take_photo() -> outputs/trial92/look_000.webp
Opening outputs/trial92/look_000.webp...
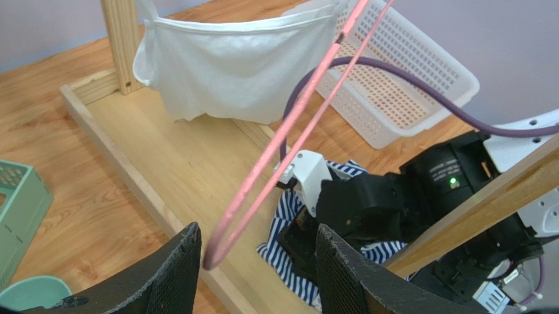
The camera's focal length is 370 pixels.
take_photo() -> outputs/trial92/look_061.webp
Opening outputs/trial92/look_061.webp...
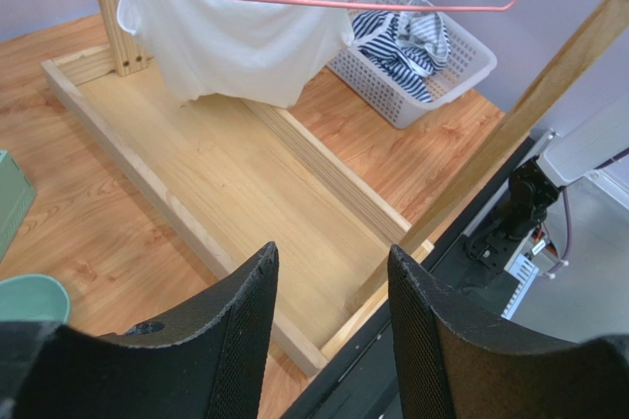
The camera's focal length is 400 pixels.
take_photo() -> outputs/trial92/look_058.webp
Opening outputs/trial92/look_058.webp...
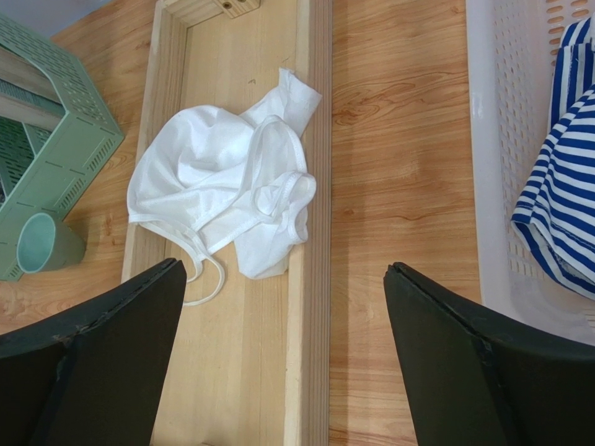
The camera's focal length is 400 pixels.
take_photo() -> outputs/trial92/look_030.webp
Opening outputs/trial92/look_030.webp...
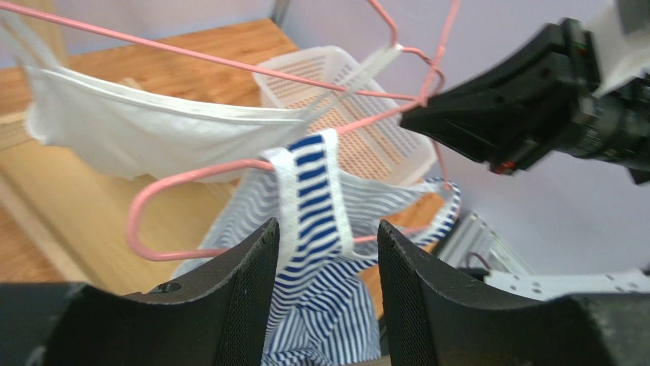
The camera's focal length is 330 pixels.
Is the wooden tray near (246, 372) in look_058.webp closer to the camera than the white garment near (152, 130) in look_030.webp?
No.
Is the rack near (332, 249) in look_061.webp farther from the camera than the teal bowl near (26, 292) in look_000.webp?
Yes.
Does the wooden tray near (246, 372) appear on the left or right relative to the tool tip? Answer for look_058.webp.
Left.
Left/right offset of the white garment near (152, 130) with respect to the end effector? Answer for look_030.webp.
Left: 15.1 cm.
